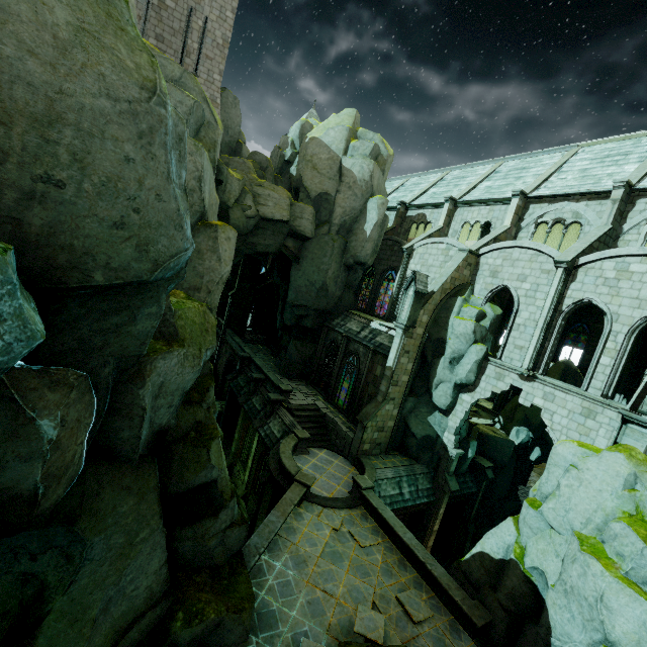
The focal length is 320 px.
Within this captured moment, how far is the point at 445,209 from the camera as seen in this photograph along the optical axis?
28078 millimetres

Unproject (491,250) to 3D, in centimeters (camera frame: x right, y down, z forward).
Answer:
(1102, -480, 2119)

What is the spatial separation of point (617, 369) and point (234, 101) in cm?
3625

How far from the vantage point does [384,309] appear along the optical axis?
5166cm

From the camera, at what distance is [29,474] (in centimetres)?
534

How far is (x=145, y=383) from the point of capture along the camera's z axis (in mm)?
8133

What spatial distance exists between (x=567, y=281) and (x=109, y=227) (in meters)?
20.5

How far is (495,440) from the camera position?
90.7ft

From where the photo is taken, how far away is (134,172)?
4965 mm

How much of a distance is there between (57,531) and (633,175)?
2973 centimetres

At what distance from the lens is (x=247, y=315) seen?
4022 centimetres

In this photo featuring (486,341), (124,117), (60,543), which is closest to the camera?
(124,117)

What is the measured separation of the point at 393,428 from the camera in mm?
22062

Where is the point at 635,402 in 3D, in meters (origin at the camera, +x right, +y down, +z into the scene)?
(10.62, 2.70, 11.02)

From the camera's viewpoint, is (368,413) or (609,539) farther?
(368,413)

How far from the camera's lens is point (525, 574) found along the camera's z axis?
11.6 m

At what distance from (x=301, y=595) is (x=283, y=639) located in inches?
63.0

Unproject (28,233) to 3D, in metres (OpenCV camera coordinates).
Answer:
(-4.03, -1.24, 4.42)

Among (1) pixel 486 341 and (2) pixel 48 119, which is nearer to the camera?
(2) pixel 48 119

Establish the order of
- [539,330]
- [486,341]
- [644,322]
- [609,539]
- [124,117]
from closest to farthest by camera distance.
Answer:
[124,117]
[609,539]
[644,322]
[539,330]
[486,341]

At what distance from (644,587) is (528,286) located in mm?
14351

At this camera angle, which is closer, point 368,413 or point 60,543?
point 60,543

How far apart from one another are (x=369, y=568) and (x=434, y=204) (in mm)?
28087
